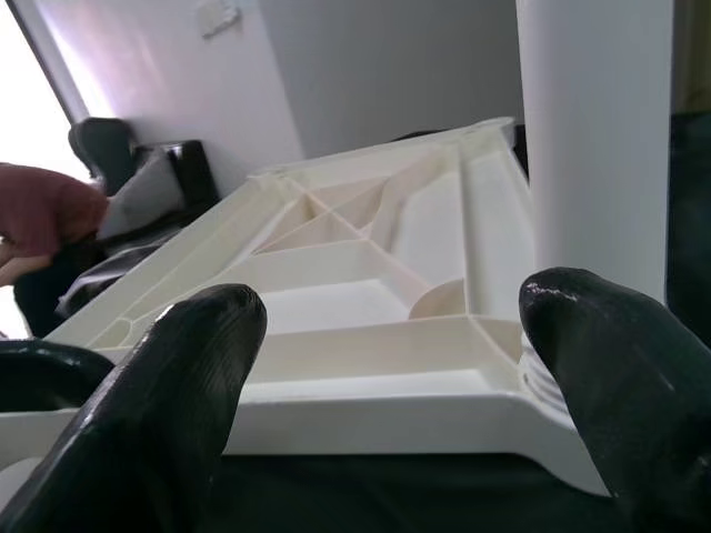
The z-distance from the camera to the wall at (367,67) is 816 mm.
The camera sees the spot at pixel (677,328) at a depth of 66 mm.
The straight-line distance between the wall at (367,67) and the spot at pixel (677,328) is 836 mm.
From the lens, the spot at pixel (354,470) is about 183 mm away.
From the viewpoint of this photo, the spot at pixel (596,292) is 79 mm away.
Between the spot at pixel (177,285) and the spot at pixel (663,453), the one that lies farther from the camera is the spot at pixel (177,285).
The distance between the lens and the spot at pixel (369,30) is 800 mm.
